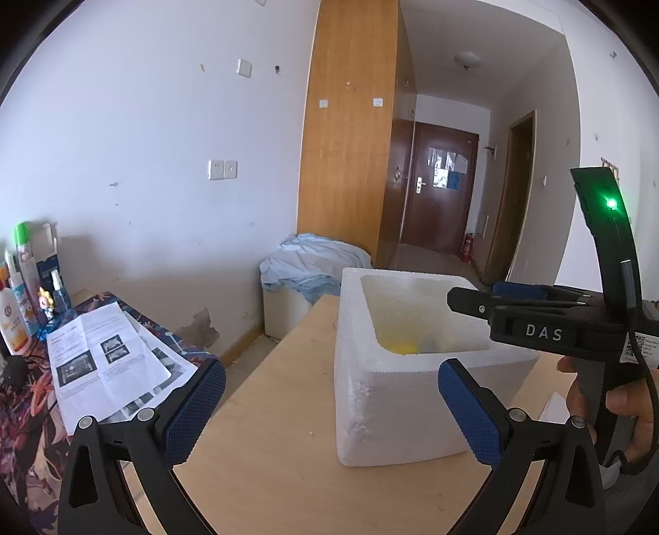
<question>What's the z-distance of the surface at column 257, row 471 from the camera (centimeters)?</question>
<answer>Looks like 20.8 cm.</answer>
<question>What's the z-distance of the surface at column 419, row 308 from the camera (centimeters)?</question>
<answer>Looks like 31.9 cm.</answer>
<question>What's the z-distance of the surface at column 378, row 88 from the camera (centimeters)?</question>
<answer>Looks like 121.6 cm.</answer>
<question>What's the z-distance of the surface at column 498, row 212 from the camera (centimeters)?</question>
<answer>Looks like 243.8 cm.</answer>
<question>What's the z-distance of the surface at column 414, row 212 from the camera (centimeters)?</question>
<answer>Looks like 373.6 cm.</answer>
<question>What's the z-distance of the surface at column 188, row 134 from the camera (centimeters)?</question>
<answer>Looks like 71.5 cm.</answer>
